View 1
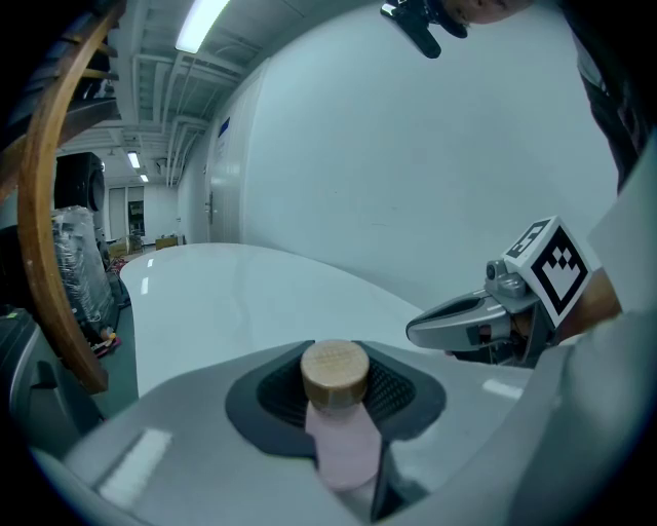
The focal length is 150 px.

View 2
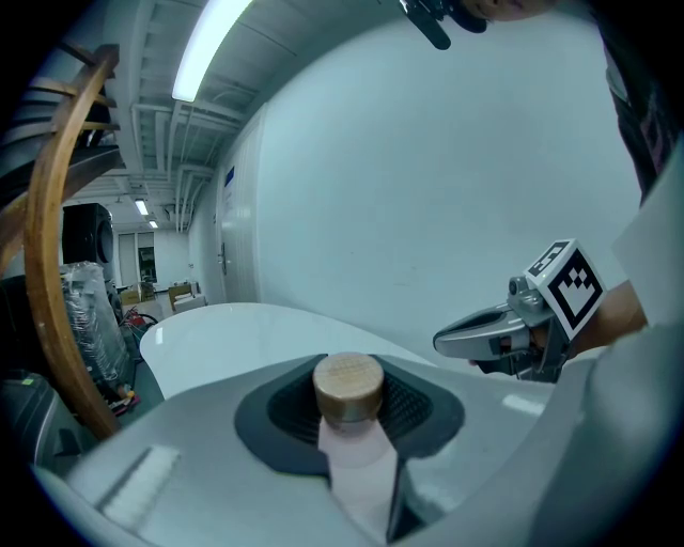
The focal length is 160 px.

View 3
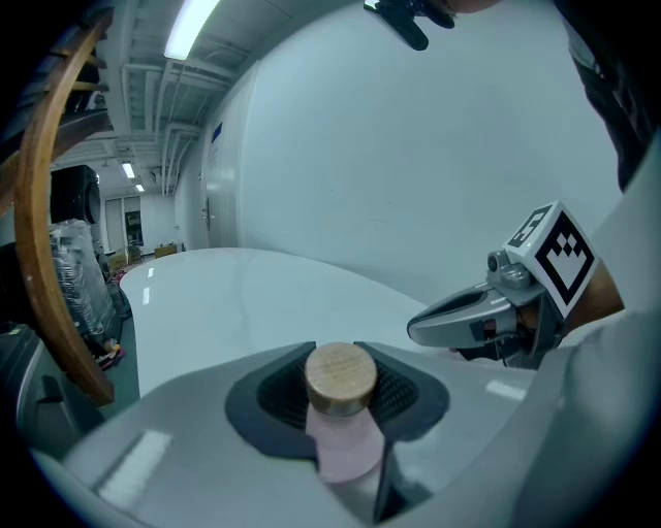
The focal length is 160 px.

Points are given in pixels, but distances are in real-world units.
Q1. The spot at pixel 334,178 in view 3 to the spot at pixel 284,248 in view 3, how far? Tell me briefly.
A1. 13.8 inches

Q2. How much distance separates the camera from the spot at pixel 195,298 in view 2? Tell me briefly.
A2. 94.4 inches, roughly.

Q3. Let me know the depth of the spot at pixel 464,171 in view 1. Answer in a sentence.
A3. The spot at pixel 464,171 in view 1 sits about 10.3 inches away.

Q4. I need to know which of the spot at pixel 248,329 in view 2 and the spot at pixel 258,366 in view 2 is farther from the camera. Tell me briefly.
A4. The spot at pixel 248,329 in view 2 sits farther back.

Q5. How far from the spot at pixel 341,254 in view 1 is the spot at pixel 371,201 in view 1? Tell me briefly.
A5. roughly 7.3 inches

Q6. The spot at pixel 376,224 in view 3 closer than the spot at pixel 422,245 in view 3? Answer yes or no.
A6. No.

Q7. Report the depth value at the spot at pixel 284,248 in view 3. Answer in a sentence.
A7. The spot at pixel 284,248 in view 3 sits about 25.6 inches away.

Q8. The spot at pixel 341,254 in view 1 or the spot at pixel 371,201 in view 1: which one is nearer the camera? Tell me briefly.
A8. That's the spot at pixel 371,201 in view 1.

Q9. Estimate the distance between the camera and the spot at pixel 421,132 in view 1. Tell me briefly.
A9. Somewhere near 11.5 inches.

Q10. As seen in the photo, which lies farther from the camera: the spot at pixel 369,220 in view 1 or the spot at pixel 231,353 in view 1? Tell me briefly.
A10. The spot at pixel 369,220 in view 1 sits farther back.

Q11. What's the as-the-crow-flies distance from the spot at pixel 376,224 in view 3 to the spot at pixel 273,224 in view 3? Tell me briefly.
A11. Best guess: 18.5 inches.

